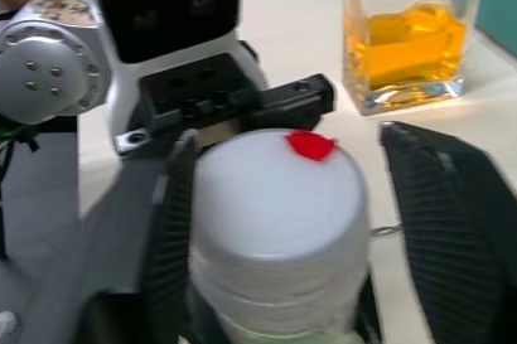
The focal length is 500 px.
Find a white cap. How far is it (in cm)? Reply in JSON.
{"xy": [281, 227], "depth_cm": 9.9}
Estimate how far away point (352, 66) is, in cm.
40.5
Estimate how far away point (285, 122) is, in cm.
16.9
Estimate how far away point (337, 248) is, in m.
0.10
